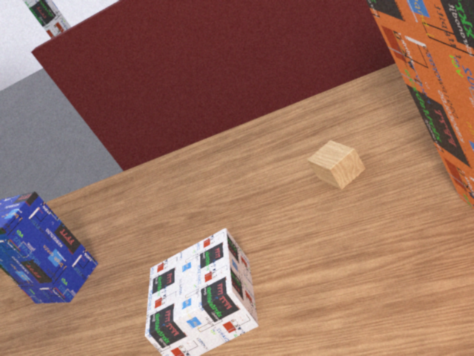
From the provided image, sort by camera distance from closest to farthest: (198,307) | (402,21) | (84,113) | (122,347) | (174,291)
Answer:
(402,21)
(198,307)
(174,291)
(122,347)
(84,113)

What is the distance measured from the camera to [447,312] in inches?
18.40

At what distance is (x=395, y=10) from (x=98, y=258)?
0.556 metres

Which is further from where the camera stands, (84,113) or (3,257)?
(84,113)

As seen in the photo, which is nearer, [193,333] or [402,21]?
[402,21]

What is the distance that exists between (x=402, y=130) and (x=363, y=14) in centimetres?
40.8

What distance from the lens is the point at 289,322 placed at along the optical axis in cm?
55.0

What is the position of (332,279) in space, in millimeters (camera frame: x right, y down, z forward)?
(85, 90, 563)

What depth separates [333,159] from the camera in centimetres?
66.2

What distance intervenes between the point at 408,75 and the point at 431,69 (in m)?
0.056

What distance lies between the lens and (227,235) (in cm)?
62.2

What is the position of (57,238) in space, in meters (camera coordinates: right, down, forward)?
(-0.223, 0.075, 0.787)

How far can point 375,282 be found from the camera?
53.2cm

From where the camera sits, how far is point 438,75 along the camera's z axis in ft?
1.373

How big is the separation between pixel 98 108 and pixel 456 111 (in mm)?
947

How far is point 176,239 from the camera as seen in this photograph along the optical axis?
77.0 centimetres

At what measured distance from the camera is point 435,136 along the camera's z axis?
512 mm

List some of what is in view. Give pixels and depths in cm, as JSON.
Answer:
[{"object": "block", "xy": [336, 164], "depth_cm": 65.3}]
